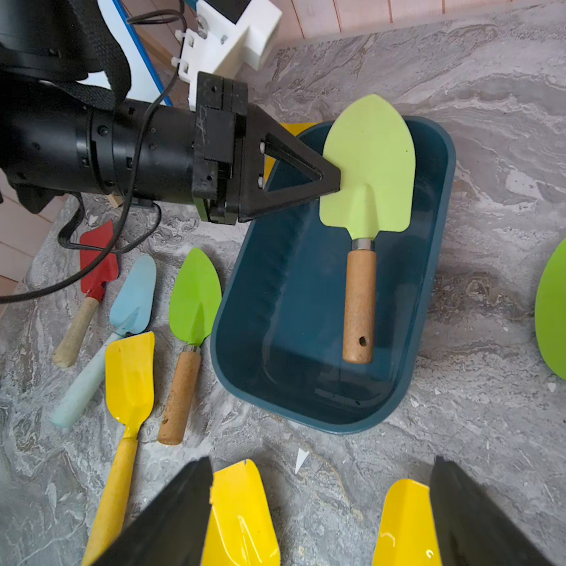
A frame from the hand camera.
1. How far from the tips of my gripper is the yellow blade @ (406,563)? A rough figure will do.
Roughly 18 centimetres.
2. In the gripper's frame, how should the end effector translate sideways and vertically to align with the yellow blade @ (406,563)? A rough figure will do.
Right 6 centimetres and down 16 centimetres.
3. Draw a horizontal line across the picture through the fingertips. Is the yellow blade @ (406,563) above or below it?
Below.
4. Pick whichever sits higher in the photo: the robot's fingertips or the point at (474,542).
The robot's fingertips.
